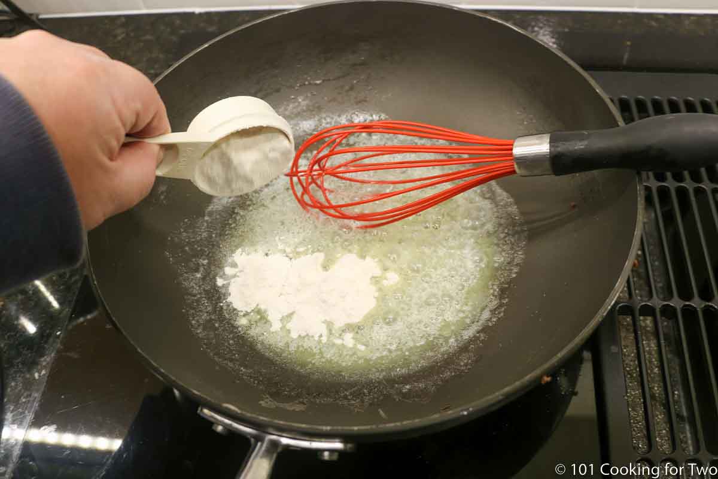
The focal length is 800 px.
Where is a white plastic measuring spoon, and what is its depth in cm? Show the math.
Position in the image: (218, 129)
Edge pixels: (126, 142), (291, 135)
Apparent size = sqrt((291 - 126)^2 + (142 - 135)^2) = 165 px
Real size ≈ 8.7 cm
Distance from the camera = focal length * real size / apparent size = 800 * 8.7 / 165 = 42.2 cm
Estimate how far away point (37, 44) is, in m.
0.35
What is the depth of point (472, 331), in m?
0.45
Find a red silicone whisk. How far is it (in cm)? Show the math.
Position in the image: (402, 157)
Edge pixels: (291, 179), (513, 157)
Apparent size = sqrt((513 - 291)^2 + (179 - 157)^2) = 223 px
Real size ≈ 14.0 cm
Distance from the camera = focal length * real size / apparent size = 800 * 14.0 / 223 = 50.2 cm
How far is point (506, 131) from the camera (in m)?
0.52
